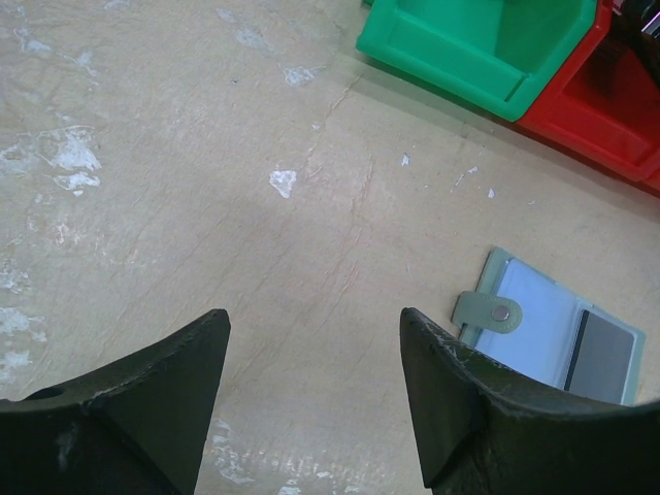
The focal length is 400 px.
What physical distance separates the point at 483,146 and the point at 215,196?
0.19 metres

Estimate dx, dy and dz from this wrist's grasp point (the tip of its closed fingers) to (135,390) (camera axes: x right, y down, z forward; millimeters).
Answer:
(-30, 2, -71)

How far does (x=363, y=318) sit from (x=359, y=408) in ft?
0.18

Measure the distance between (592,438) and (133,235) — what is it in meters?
0.22

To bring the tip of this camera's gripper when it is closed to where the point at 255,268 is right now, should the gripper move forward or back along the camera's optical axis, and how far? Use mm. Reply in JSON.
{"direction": "forward", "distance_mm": 82}

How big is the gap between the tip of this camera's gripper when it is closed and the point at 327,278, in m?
0.10

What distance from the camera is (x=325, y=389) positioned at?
23.7 cm

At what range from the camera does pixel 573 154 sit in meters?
0.32

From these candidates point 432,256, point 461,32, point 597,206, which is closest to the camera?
point 432,256

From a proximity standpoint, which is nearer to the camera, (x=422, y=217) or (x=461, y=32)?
(x=422, y=217)

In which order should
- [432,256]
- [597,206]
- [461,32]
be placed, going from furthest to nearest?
1. [597,206]
2. [461,32]
3. [432,256]

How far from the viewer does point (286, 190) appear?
9.48 inches

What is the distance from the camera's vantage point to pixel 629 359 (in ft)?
0.99

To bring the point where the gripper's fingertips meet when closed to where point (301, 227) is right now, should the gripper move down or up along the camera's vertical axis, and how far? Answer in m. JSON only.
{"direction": "up", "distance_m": 0.039}

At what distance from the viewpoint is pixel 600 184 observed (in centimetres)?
32.4

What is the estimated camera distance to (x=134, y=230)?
0.21m

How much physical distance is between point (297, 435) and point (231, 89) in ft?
0.68

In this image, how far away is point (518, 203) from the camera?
0.30 m

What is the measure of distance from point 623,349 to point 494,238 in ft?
0.44

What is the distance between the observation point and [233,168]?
23.2 centimetres

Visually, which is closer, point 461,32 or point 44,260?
point 44,260

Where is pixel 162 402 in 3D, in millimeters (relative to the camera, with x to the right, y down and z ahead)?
(-39, 34, 89)

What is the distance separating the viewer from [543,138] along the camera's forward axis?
0.31 meters

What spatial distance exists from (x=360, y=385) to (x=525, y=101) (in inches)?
8.19

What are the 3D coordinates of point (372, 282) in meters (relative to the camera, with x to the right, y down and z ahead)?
(0.024, 0.019, 0.253)

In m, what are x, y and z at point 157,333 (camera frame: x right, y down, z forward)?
(-0.094, 0.044, 0.211)
